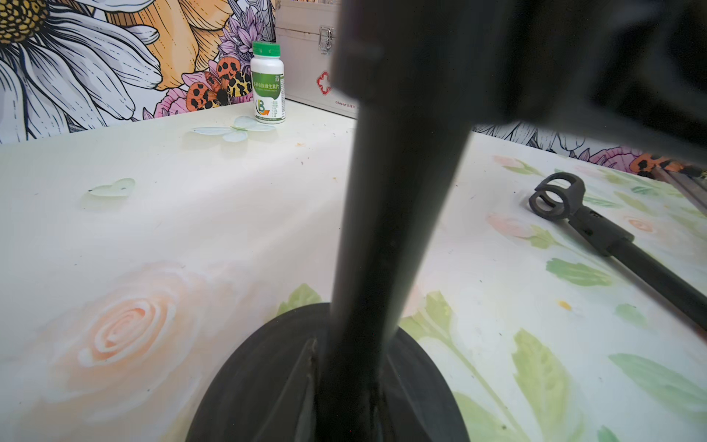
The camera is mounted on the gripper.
Q1. The spot at column 159, row 206 is how far from the camera?
A1. 22.2 centimetres

Q2. What depth does the camera see the spot at column 116, row 401 at?
A2. 11.0 centimetres

Q3. In this image, which is closer: the spot at column 257, row 27 or the spot at column 216, row 294?
A3. The spot at column 216, row 294

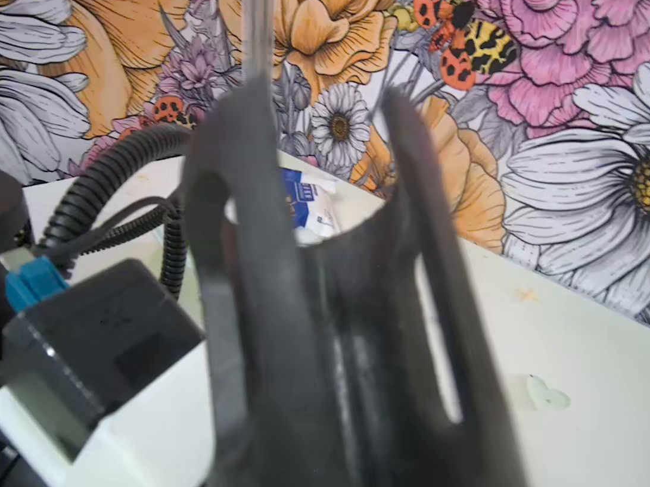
Q4. The spot at column 610, row 153 is how far from the camera?
A4. 43.5 centimetres

Q5. What depth does the camera see the spot at column 46, row 52 at?
A5. 50.9 centimetres

Q6. In this image, which is closer: the spot at column 401, row 69 or the spot at column 70, row 387?
A6. The spot at column 70, row 387

